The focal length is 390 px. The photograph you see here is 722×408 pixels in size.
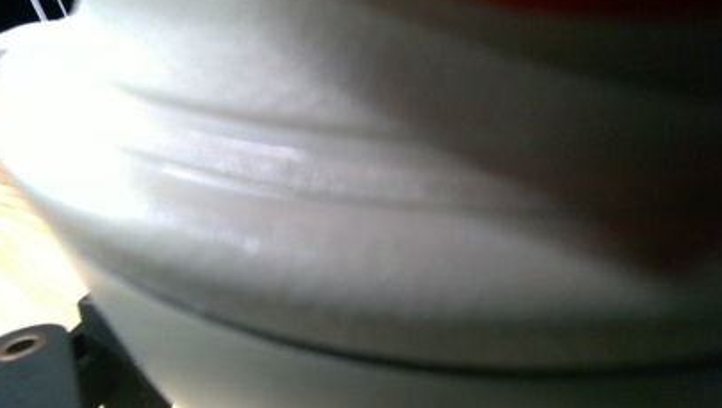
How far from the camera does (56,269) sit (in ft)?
0.721

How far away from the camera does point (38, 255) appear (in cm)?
23.0

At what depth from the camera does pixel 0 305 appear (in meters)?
0.201

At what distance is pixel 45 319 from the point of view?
7.61 inches

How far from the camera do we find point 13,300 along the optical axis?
0.204 metres
